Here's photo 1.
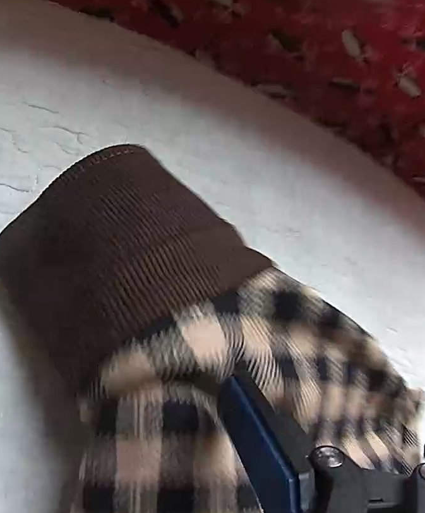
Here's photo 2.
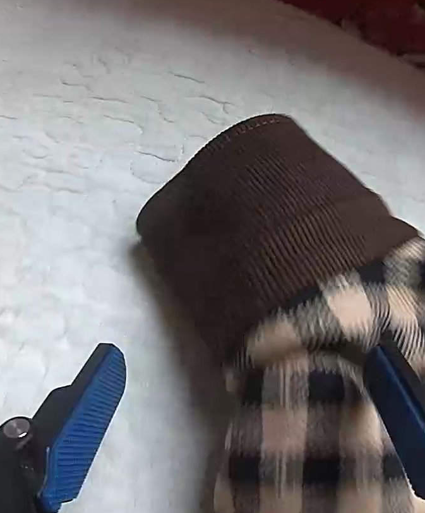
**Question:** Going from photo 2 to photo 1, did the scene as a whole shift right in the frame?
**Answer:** No

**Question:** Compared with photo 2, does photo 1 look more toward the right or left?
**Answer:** Right

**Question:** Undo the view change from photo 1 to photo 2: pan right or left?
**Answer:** Right

